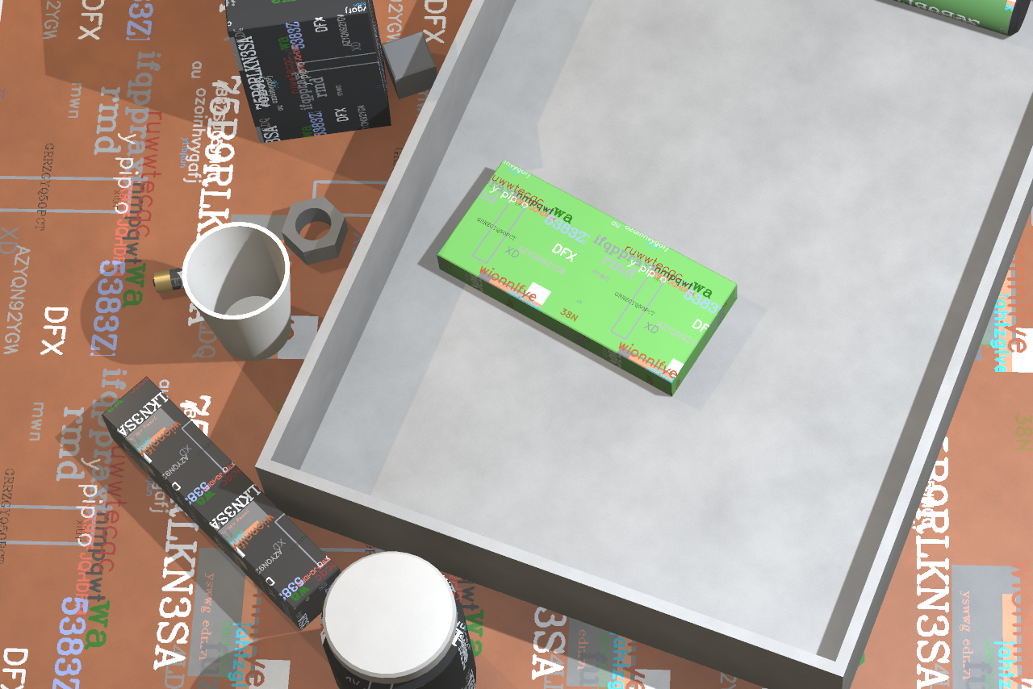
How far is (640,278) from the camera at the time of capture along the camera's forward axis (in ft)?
7.14

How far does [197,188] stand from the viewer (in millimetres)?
2257

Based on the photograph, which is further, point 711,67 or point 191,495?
point 711,67

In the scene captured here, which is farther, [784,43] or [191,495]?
[784,43]

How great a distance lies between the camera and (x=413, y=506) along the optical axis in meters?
2.14

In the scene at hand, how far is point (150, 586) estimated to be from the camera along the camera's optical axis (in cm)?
213.6

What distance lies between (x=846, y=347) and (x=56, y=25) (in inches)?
24.19

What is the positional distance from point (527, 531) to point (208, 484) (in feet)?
0.69

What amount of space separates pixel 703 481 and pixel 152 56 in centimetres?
51.0

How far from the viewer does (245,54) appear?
215.5 cm

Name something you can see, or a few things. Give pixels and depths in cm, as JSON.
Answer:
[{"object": "jar", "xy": [396, 627], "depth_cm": 197.9}, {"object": "box", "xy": [223, 501], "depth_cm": 211.2}]

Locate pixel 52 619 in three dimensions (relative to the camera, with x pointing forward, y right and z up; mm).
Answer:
(2130, -305, -181)

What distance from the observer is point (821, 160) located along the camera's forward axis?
7.320 feet

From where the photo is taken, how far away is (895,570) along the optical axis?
6.911 feet

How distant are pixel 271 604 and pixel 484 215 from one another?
0.995ft

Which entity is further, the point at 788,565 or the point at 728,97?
the point at 728,97

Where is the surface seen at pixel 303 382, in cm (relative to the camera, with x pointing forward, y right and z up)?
(210.7, -13.8, -2.5)

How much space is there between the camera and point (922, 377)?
7.082 ft
